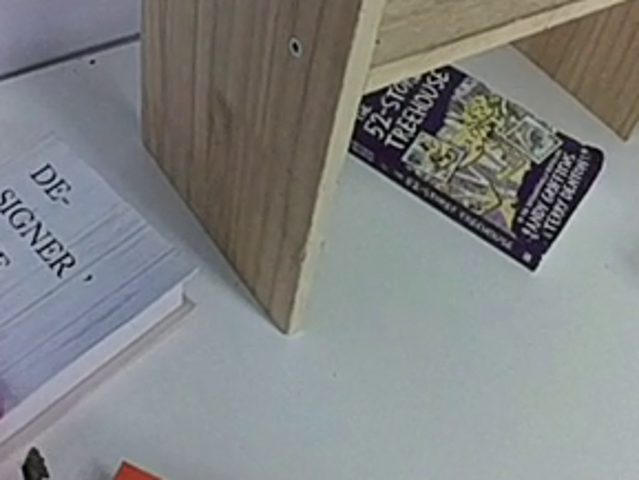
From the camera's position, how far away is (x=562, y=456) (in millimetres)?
456

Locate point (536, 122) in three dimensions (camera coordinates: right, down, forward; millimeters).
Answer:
(183, -98, 613)

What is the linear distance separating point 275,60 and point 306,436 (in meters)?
0.222

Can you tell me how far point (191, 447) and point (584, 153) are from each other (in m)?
0.391

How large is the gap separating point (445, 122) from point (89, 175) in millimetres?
286

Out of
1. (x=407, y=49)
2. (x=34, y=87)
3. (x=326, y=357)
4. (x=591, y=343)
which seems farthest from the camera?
(x=34, y=87)

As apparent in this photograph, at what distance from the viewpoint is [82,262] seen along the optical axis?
0.441 m

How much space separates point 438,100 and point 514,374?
244 millimetres

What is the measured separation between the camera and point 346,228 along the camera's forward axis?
547 millimetres

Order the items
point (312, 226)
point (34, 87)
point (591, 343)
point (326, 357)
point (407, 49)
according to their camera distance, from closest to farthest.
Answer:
point (407, 49) → point (312, 226) → point (326, 357) → point (591, 343) → point (34, 87)

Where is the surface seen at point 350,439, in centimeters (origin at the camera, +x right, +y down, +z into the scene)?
(1.7, 12.0, 44.6)

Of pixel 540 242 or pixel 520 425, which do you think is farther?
pixel 540 242

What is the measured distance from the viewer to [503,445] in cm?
45.6

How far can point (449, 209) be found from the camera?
0.562 m

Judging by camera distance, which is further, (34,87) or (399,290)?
(34,87)

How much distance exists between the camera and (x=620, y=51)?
618mm

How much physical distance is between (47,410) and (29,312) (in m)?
0.060

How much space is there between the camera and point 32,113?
56.8 centimetres

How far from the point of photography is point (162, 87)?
1.598 ft

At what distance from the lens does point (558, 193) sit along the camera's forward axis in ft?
1.869

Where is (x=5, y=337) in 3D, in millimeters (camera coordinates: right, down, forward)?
(-177, 58, 402)

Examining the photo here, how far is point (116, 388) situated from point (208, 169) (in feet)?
0.488

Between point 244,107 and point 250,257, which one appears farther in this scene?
point 250,257
